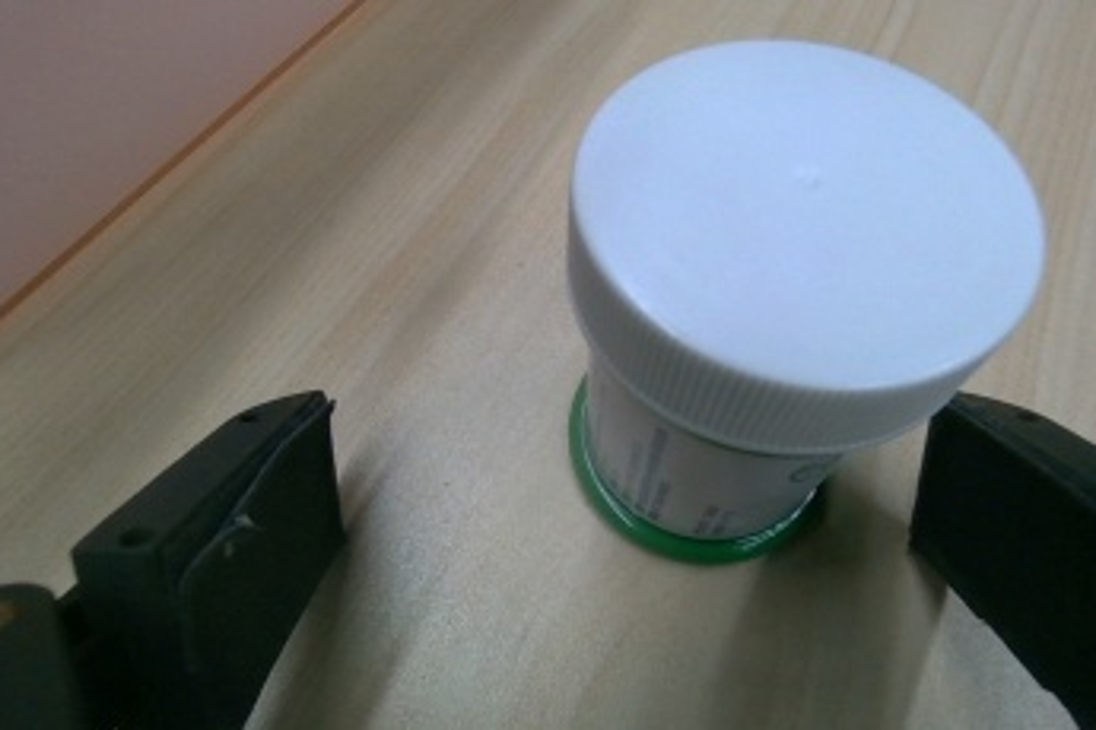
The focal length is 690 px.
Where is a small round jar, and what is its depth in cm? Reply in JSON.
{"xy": [776, 318], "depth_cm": 5.3}
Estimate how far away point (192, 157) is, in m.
0.133
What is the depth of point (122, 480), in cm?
10.2
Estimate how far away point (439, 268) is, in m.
0.122
